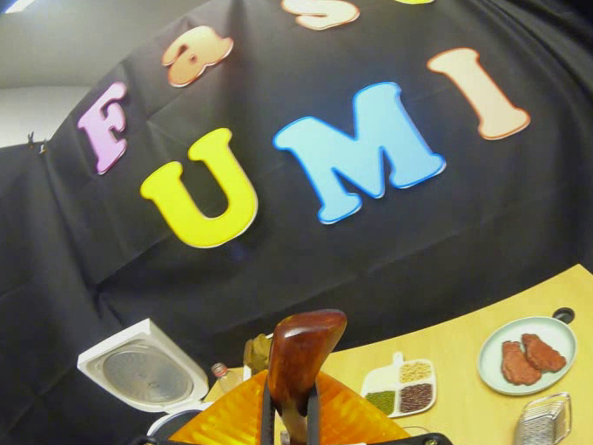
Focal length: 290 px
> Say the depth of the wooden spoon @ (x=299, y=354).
~9.0 centimeters.
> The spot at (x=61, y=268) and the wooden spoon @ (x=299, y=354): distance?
~116.5 centimeters.
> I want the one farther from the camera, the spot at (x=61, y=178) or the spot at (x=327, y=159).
The spot at (x=61, y=178).
